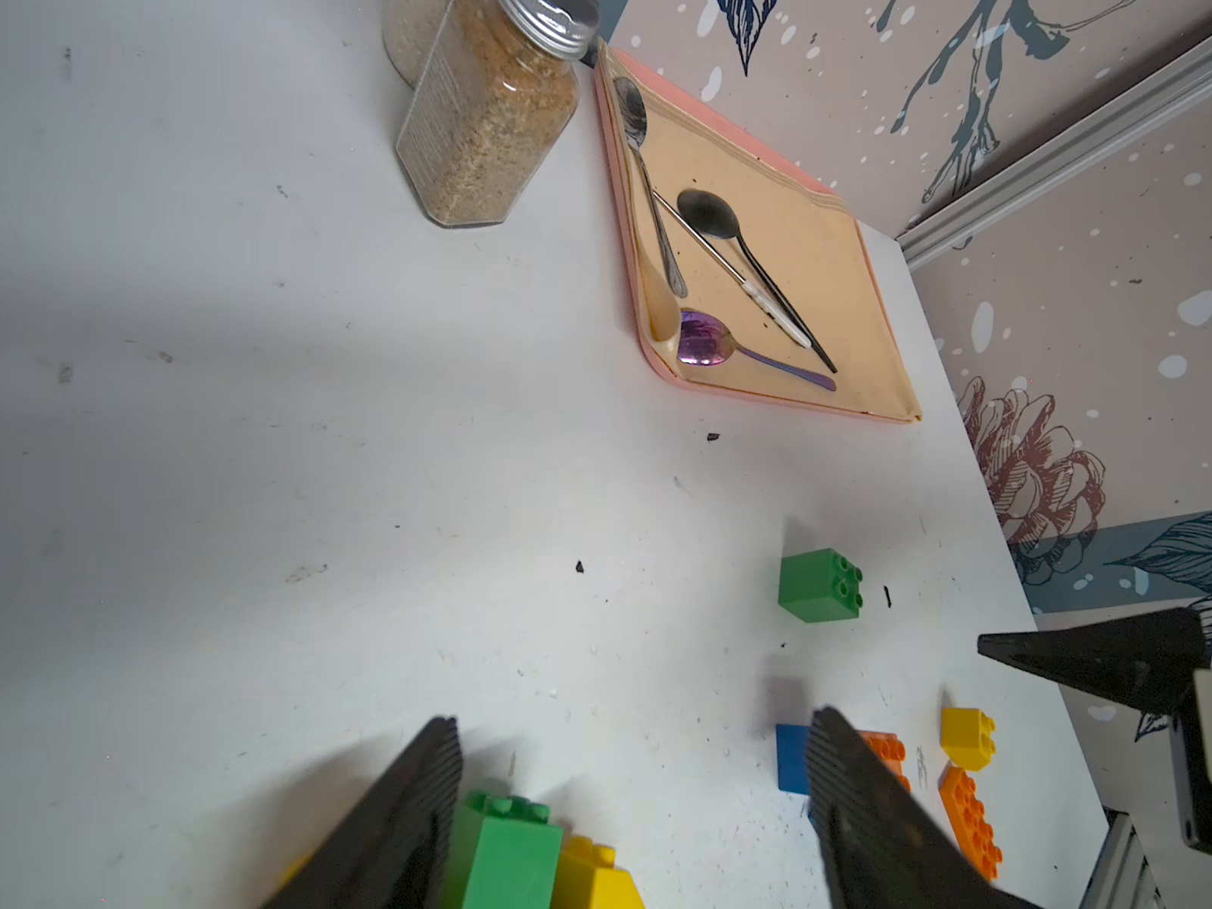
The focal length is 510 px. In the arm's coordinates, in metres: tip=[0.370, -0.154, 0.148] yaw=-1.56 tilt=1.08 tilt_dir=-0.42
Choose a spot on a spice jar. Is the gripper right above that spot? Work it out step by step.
Spice jar: pixel (491, 108)
Spot straight below the gripper: (408, 723)
Error right in the image ~ -0.030 m, after correcting for the viewing angle (in raw pixels, the point is right of the landing spot)
Error up in the image ~ 0.211 m
Image right, in the arm's axes = (cos(yaw), sin(yaw)) = (cos(-1.56), sin(-1.56)) = (0.011, -1.000)
Image up, in the arm's axes = (-sin(yaw), cos(yaw)) = (1.000, 0.011)
Move = error right * image right + error up * image up = -0.030 * (0.011, -1.000) + 0.211 * (1.000, 0.011) = (0.211, 0.032) m
Goal = tip + move = (0.370, -0.154) + (0.211, 0.032) = (0.581, -0.122) m
Distance to move = sqrt(0.211**2 + 0.032**2) = 0.213 m
Lined up (within 0.02 m)? 0.213 >= 0.02, so no
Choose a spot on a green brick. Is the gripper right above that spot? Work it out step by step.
Green brick: pixel (822, 577)
Spot straight below the gripper: (408, 723)
Error right in the image ~ 0.229 m
Error up in the image ~ 0.074 m
Image right, in the arm's axes = (cos(yaw), sin(yaw)) = (cos(-1.56), sin(-1.56)) = (0.011, -1.000)
Image up, in the arm's axes = (-sin(yaw), cos(yaw)) = (1.000, 0.011)
Move = error right * image right + error up * image up = 0.229 * (0.011, -1.000) + 0.074 * (1.000, 0.011) = (0.077, -0.228) m
Goal = tip + move = (0.370, -0.154) + (0.077, -0.228) = (0.447, -0.382) m
Distance to move = sqrt(0.077**2 + (-0.228)**2) = 0.241 m
Lined up (within 0.02 m)? 0.241 >= 0.02, so no
